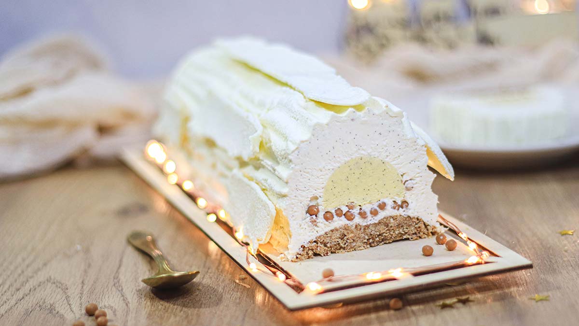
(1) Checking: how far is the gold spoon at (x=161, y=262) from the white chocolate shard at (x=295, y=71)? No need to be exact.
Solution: The distance is about 6 inches.
